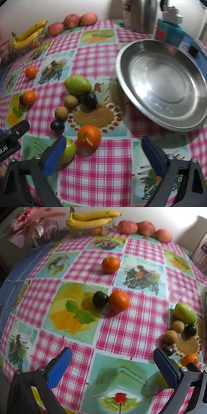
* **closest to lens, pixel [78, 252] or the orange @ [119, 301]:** orange @ [119, 301]
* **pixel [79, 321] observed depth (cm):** 17.2
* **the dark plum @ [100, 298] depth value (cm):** 16.5
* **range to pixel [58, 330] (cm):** 16.8
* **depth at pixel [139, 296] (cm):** 18.3
